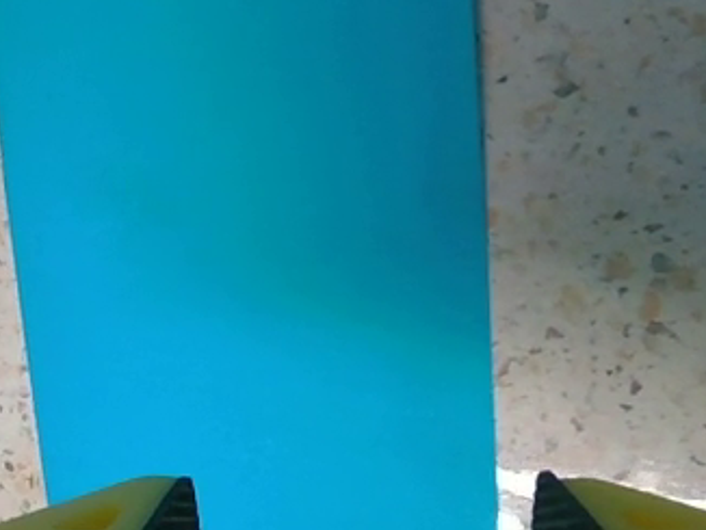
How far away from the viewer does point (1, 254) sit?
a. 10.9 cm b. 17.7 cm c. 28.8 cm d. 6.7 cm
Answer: b
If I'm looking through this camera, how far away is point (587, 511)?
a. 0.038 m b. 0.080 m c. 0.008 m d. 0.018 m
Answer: b
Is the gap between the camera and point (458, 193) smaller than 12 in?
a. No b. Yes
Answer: b
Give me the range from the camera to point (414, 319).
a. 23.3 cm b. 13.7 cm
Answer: b
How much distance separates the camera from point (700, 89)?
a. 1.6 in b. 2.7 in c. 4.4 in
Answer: c
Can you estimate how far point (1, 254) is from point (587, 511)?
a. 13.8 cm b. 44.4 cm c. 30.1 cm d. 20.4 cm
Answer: a
